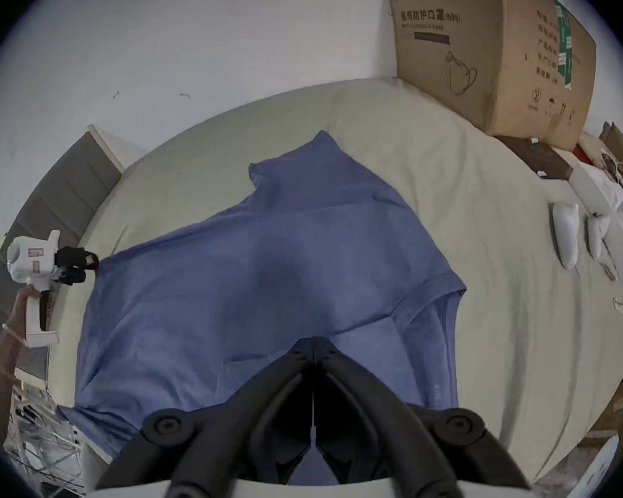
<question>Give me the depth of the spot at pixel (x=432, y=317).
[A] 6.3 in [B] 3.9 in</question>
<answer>[A] 6.3 in</answer>
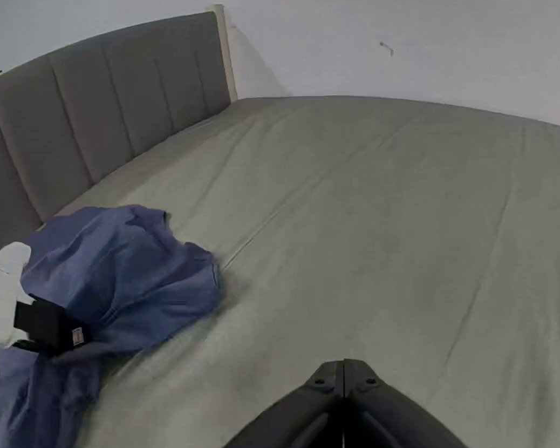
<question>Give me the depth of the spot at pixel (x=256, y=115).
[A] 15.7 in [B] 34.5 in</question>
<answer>[B] 34.5 in</answer>
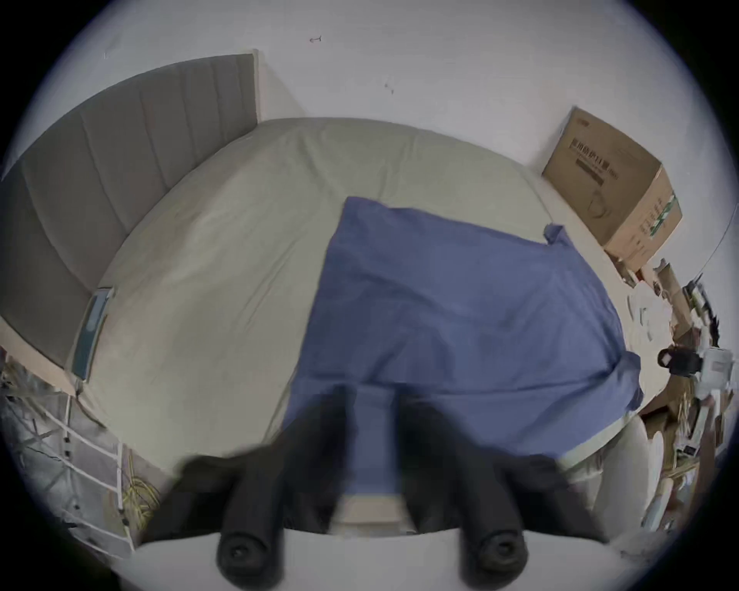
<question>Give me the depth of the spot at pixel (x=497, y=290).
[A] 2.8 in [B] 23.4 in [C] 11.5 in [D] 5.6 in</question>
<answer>[C] 11.5 in</answer>
